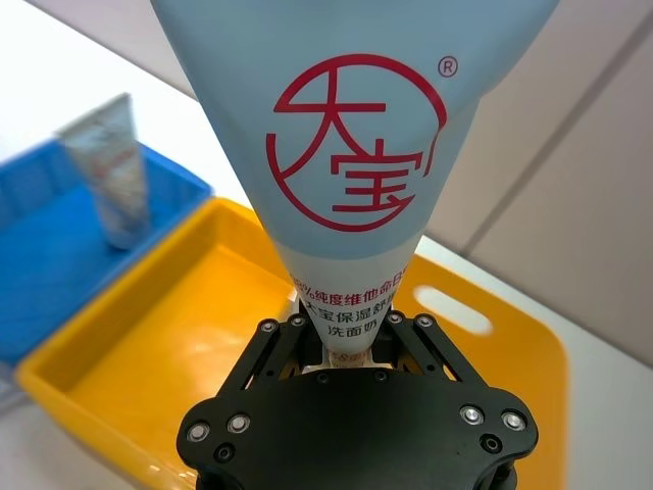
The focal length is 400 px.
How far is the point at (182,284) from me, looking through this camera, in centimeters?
42.7
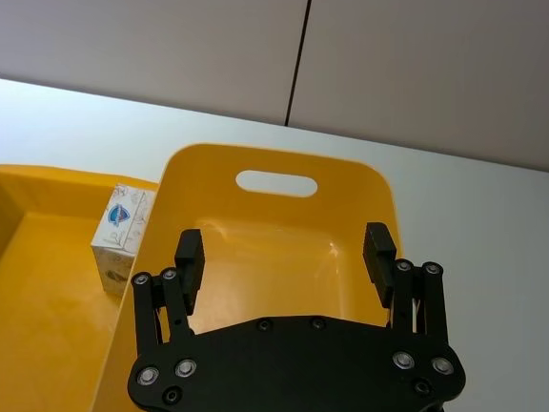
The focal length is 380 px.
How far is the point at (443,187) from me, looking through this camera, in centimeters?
50.6
